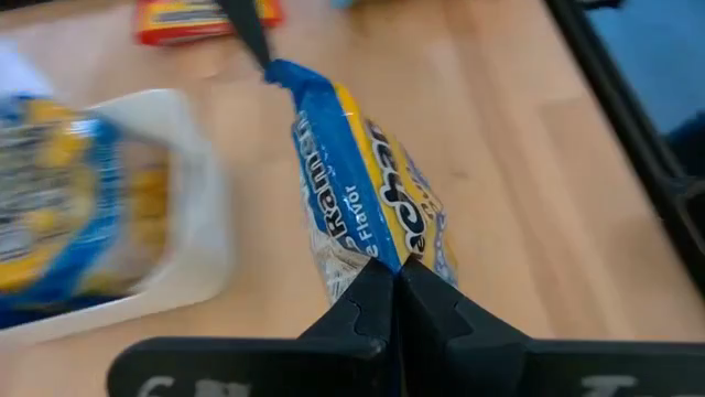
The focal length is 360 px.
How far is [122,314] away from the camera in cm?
24.4

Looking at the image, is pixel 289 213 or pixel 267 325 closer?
pixel 267 325

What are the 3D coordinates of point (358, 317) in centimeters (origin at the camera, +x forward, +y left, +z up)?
(6.5, -0.1, -2.1)

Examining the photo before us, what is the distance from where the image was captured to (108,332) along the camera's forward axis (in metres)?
0.261

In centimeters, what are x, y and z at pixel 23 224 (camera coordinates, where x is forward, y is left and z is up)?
(19.9, 18.7, -1.2)

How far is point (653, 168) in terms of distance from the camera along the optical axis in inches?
10.00

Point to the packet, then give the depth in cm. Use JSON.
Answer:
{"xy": [365, 199], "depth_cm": 10.1}

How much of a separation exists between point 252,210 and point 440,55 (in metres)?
0.221

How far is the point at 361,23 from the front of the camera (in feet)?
1.198

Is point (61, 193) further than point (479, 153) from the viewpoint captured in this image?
No

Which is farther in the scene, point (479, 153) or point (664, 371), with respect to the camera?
point (479, 153)

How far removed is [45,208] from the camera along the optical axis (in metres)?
0.206

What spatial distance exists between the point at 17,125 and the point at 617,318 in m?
0.391

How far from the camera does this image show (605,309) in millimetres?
224

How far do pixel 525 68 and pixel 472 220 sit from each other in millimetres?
155

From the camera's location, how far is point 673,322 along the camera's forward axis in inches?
8.50

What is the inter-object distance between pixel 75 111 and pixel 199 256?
0.134 metres

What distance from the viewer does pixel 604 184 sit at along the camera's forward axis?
259 mm
